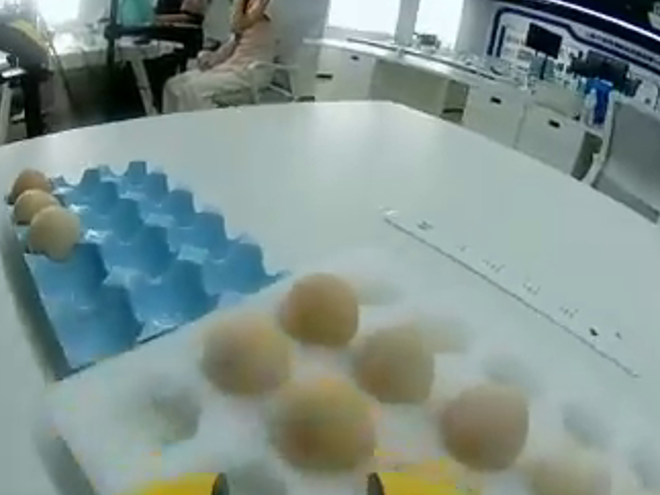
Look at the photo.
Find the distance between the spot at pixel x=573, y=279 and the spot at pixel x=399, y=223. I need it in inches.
It's about 7.7 in.
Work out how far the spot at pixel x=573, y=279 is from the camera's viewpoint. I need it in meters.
The camera is 0.401 m from the spot at pixel x=573, y=279.
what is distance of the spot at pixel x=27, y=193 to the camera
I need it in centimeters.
Its depth is about 25.7 cm.
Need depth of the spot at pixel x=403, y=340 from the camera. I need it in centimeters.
20.1 cm from the camera.
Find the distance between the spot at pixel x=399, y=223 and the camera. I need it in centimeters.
About 42.8 cm from the camera.
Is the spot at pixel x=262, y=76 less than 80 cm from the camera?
no
